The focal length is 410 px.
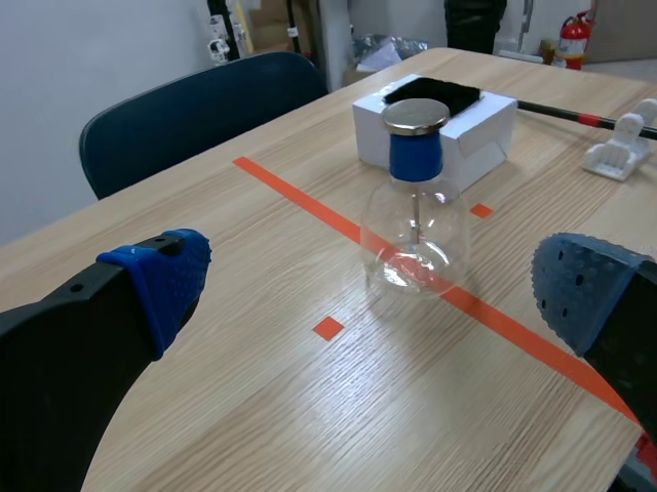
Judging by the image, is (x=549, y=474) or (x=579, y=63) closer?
(x=549, y=474)

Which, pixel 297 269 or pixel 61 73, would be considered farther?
pixel 61 73

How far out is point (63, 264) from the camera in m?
0.45

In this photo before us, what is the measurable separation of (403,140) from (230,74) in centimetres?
49.6

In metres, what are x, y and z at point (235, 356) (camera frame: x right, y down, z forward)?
(-0.079, 0.084, 0.330)

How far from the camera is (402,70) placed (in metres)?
0.78

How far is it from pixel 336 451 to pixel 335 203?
0.28 m

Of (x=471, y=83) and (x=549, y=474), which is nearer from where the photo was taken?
(x=549, y=474)

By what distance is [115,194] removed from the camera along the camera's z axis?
0.55 meters

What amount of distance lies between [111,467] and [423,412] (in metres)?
0.22

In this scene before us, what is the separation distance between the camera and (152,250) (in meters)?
0.09

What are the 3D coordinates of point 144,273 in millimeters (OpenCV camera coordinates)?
(-40, 4, 85)

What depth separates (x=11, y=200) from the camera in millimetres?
1245

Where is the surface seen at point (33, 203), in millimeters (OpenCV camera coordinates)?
(-963, -161, 1288)

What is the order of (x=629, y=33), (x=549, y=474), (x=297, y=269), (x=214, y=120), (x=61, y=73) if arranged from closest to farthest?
(x=549, y=474)
(x=297, y=269)
(x=214, y=120)
(x=61, y=73)
(x=629, y=33)

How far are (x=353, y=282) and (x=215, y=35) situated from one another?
1728mm

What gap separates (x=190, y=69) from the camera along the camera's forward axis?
1.71 m

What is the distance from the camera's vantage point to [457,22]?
222.7 cm

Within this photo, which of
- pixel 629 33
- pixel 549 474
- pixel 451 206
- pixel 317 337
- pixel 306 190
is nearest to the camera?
pixel 549 474

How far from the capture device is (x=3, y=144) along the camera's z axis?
46.09 inches

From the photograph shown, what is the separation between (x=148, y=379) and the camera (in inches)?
12.68

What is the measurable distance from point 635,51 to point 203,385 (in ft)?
9.92

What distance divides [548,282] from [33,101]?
1486 millimetres
